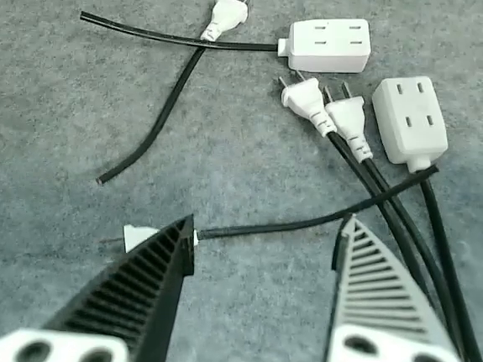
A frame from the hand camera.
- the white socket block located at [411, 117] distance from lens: 22.0 cm
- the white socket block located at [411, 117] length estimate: 5.7 cm
